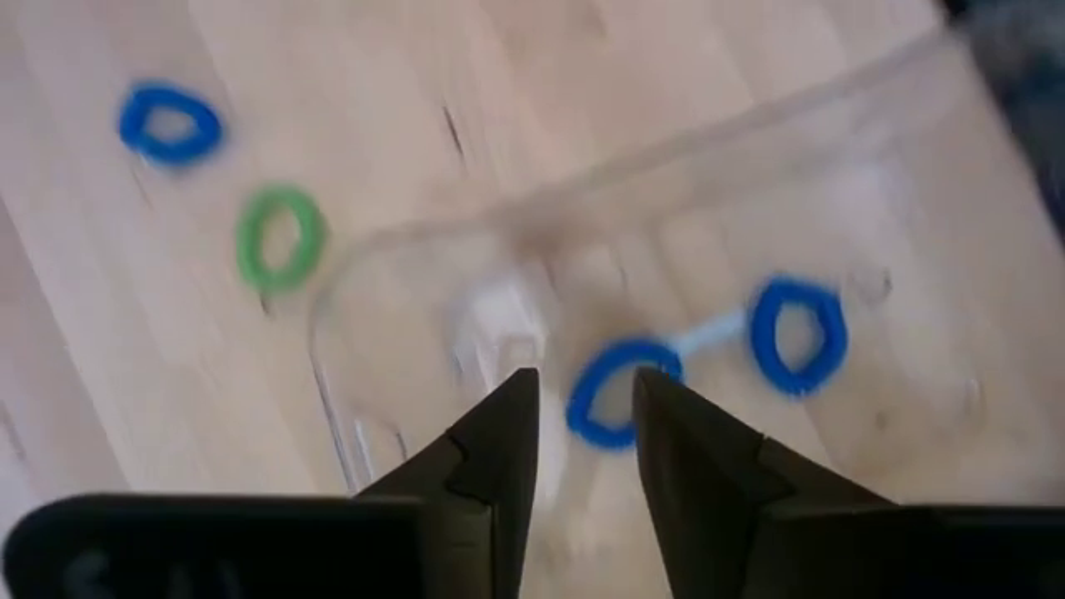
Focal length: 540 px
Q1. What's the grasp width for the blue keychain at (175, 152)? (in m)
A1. 0.040 meters

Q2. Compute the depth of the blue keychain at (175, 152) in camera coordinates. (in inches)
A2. 11.2 inches

